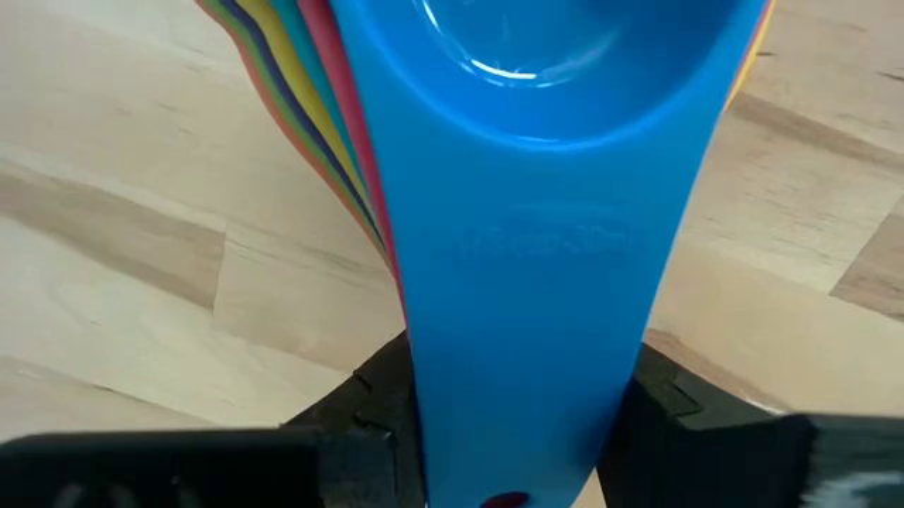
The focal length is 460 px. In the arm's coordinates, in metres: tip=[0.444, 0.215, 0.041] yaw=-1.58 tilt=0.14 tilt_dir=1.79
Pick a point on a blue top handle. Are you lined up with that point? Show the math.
Blue top handle: pixel (523, 354)
Where the gripper would land: (505, 333)
Offset right in the image: about 0.004 m
Offset up in the image: about 0.017 m, after correcting for the viewing angle (in raw pixels, the point is below the landing spot)
Image right, in the arm's axes = (cos(yaw), sin(yaw)) = (cos(-1.58), sin(-1.58)) = (-0.009, -1.000)
Image up, in the arm's axes = (-sin(yaw), cos(yaw)) = (1.000, -0.009)
Move = offset right * image right + offset up * image up = 0.004 * (-0.009, -1.000) + 0.017 * (1.000, -0.009) = (0.017, -0.004) m
New position = tip + move = (0.444, 0.215) + (0.017, -0.004) = (0.461, 0.211) m
Length of the move = sqrt(0.017^2 + (-0.004)^2) = 0.017 m
Lined up (within 0.02 m)? 0.017 < 0.02, so yes
